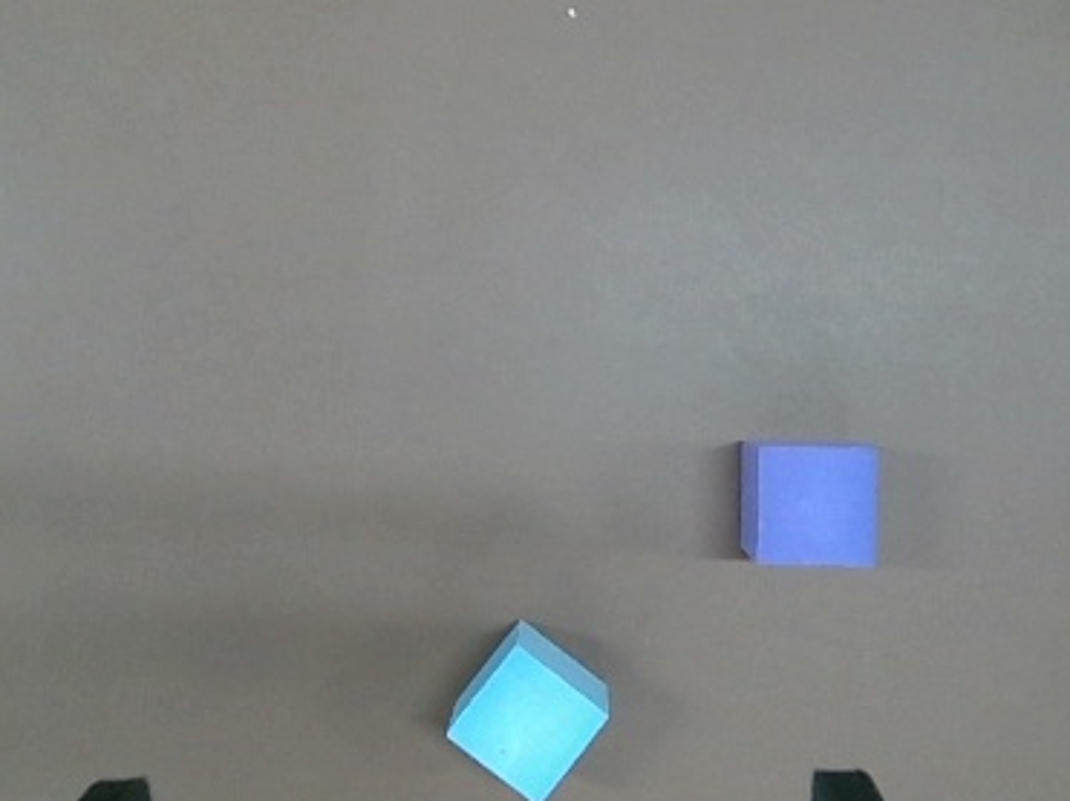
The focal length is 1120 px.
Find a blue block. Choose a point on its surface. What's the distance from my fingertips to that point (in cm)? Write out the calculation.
Where the fingertips would meet: pixel (484, 793), depth ~ 16.4 cm
Blue block: pixel (529, 716), depth ~ 56.0 cm
Forward = object depth - fingertip depth = 56.0 - 16.4 = 39.6 cm
Right of the fingertips ~ -0.3 cm
Down from the fingertips ~ 10.5 cm
Straight-line distance = sqrt(forward**2 + right**2 + down**2) = sqrt(39.6**2 + (-0.3)**2 + 10.5**2) = 41.0 cm
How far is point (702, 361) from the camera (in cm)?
61.6
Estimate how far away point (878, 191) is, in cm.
61.4
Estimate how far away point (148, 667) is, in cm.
62.0
